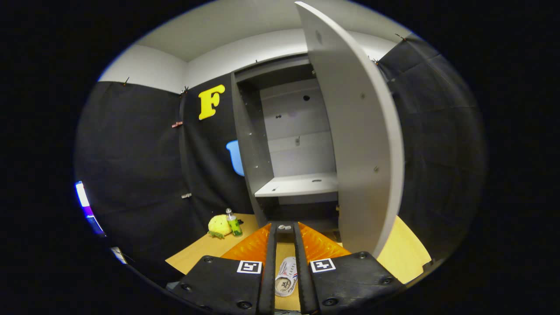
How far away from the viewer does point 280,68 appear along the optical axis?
1.538ft

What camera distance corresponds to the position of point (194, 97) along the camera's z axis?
95.4 cm

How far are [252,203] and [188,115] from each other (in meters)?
1.029

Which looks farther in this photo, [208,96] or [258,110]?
[208,96]

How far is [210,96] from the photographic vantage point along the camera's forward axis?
37.09 inches

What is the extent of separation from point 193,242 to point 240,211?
561 millimetres

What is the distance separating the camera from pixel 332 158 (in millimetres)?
719

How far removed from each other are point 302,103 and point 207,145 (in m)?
0.760

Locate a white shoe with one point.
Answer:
[286,280]

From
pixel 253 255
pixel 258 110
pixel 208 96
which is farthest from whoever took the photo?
pixel 208 96

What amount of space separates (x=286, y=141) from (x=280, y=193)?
1.181 feet

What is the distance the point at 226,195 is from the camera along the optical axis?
0.981 meters

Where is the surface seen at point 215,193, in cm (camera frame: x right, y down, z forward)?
(-52.3, 27.1, 101.1)

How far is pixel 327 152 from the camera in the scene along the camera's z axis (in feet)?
2.368

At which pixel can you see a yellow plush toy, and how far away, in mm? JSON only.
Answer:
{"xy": [218, 226], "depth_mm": 669}

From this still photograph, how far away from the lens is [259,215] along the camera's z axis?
0.544 metres

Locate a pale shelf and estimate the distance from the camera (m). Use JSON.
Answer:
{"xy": [301, 185], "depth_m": 0.564}

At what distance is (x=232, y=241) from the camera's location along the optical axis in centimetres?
63.0

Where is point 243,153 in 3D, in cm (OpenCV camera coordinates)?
(-14.4, -4.2, 51.4)

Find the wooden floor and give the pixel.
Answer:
(407, 250)

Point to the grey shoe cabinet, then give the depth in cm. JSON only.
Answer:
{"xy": [249, 144], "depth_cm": 56.5}

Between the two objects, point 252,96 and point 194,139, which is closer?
point 252,96
